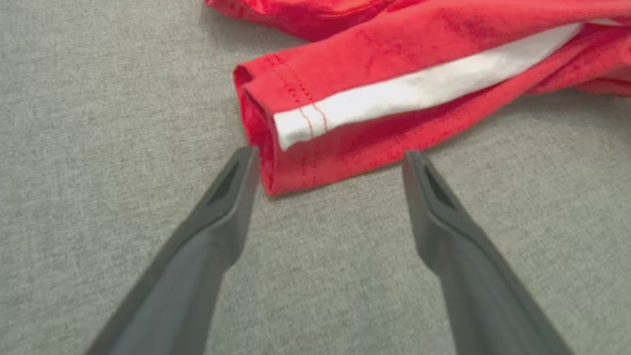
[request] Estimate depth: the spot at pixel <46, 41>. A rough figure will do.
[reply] 7 inches
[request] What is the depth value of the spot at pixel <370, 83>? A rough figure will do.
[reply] 5 inches
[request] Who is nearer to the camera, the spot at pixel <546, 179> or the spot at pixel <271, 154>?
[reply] the spot at pixel <271, 154>
